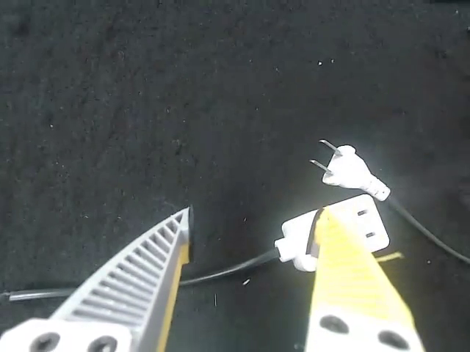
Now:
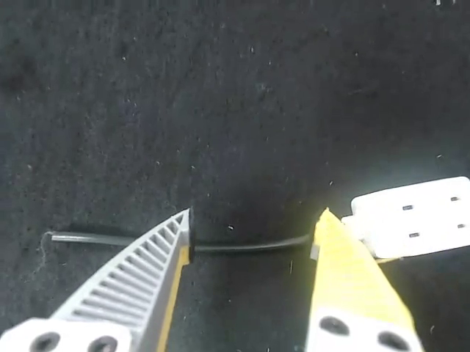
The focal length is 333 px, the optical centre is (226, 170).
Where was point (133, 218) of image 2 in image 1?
[64, 271]
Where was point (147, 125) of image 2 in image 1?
[75, 183]
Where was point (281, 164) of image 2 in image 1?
[200, 208]
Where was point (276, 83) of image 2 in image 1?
[190, 139]
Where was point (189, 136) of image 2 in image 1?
[115, 190]
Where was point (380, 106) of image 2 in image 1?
[279, 151]
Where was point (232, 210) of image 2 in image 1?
hidden
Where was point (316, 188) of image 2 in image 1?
[232, 226]
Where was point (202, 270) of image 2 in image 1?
hidden
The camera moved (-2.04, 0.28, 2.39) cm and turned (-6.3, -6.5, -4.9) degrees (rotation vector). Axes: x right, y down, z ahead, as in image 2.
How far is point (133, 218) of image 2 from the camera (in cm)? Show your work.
Match in image 1: (64, 271)
Lens distortion: small
With the camera's turn undone = (64, 271) rotated by (6.3, 6.5, 4.9) degrees = (106, 217)
Parallax in x = 106 − 133 = -27 px
Pixels from centre = 106 − 226 = -120 px
Depth = (focal length × move right − pixels from centre × move ahead) / parallax = (333 × (-2.04) − (-120) × 2.39) / (-27) = (-679.32 − (-286.8)) / (-27) = -392.52 / (-27) = 14.5 cm
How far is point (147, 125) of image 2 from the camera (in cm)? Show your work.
Match in image 1: (75, 183)
Lens distortion: small
With the camera's turn undone = (75, 183) rotated by (6.3, 6.5, 4.9) degrees = (119, 136)
Parallax in x = 119 − 147 = -28 px
Pixels from centre = 119 − 226 = -107 px
Depth = (focal length × move right − pixels from centre × move ahead) / parallax = (333 × (-2.04) − (-107) × 2.39) / (-28) = (-679.32 − (-255.73)) / (-28) = -423.59 / (-28) = 15.1 cm
